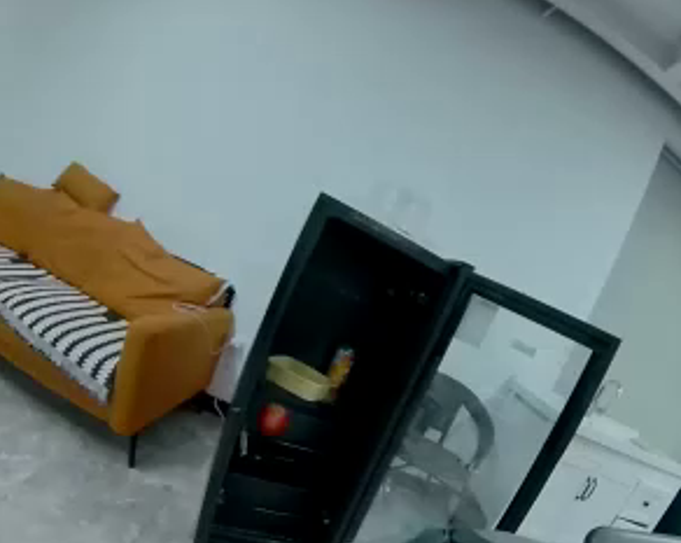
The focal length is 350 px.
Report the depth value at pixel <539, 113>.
About 157 centimeters
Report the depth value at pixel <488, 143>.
About 158 centimeters
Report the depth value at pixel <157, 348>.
About 112 centimeters
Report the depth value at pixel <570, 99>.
About 156 centimeters
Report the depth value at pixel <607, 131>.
About 155 centimeters
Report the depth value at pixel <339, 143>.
About 164 centimeters
